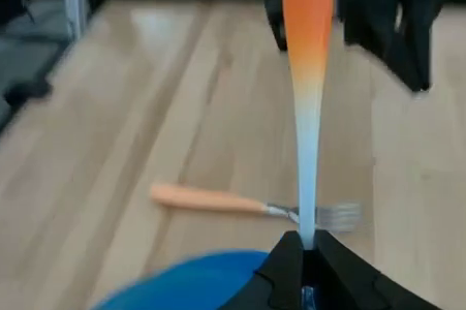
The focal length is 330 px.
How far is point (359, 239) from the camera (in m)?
0.29
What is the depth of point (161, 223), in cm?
31.0
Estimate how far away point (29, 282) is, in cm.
28.5
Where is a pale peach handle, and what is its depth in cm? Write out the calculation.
Pixel: (174, 195)
Endpoints: (151, 192), (266, 209)
Span in pixels = √((266 - 151)² + (209 - 192)²) = 116 px
Real span ≈ 11.2 cm
Distance from the camera = focal length · real span / span in pixels = 330 · 11.2 / 116 = 31.9 cm
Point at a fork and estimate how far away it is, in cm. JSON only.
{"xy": [337, 217], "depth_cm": 30.5}
